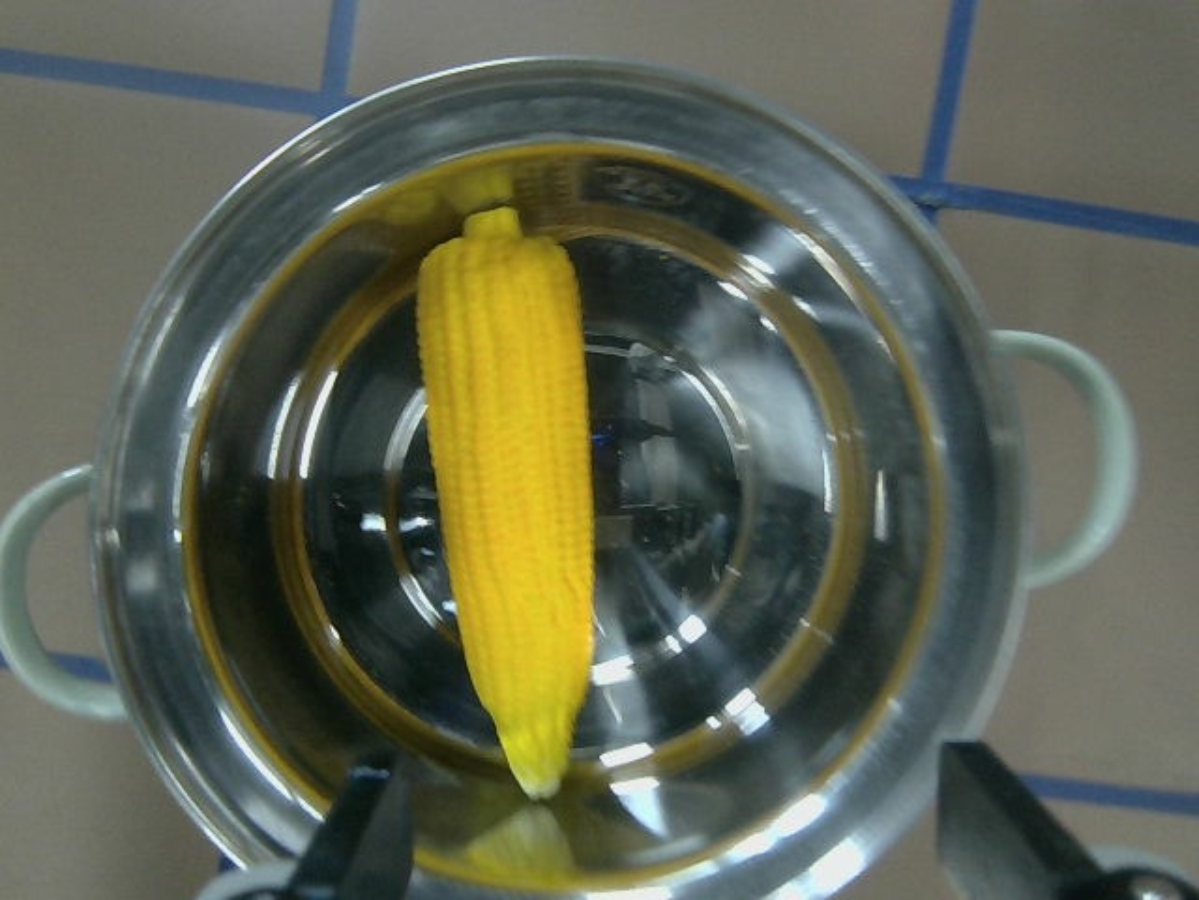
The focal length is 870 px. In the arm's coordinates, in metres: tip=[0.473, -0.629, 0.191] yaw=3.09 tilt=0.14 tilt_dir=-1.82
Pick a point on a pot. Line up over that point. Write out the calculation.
Pot: pixel (817, 567)
Going straight down, the gripper lands at: (629, 625)
Error right in the picture ≈ 0.062 m
Error up in the picture ≈ 0.022 m
Picture right, in the arm's axes = (cos(yaw), sin(yaw)) = (cos(3.09), sin(3.09)) = (-0.999, 0.052)
Picture up, in the arm's axes = (-sin(yaw), cos(yaw)) = (-0.052, -0.999)
Move = error right * picture right + error up * picture up = 0.062 * (-0.999, 0.052) + 0.022 * (-0.052, -0.999) = (-0.063, -0.019) m
Goal = tip + move = (0.473, -0.629) + (-0.063, -0.019) = (0.410, -0.648) m
Length of the move = sqrt((-0.063)^2 + (-0.019)^2) = 0.066 m
Lined up before moving (within 0.02 m)? 0.066 >= 0.02, so no
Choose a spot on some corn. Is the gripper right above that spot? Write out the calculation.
Corn: pixel (497, 289)
Going straight down, the gripper lands at: (629, 625)
Error right in the picture ≈ -0.039 m
Error up in the picture ≈ 0.108 m
Picture right, in the arm's axes = (cos(yaw), sin(yaw)) = (cos(3.09), sin(3.09)) = (-0.999, 0.052)
Picture up, in the arm's axes = (-sin(yaw), cos(yaw)) = (-0.052, -0.999)
Move = error right * picture right + error up * picture up = -0.039 * (-0.999, 0.052) + 0.108 * (-0.052, -0.999) = (0.033, -0.110) m
Goal = tip + move = (0.473, -0.629) + (0.033, -0.110) = (0.506, -0.739) m
Length of the move = sqrt(0.033^2 + (-0.110)^2) = 0.115 m
Lined up (within 0.02 m)? 0.115 >= 0.02, so no
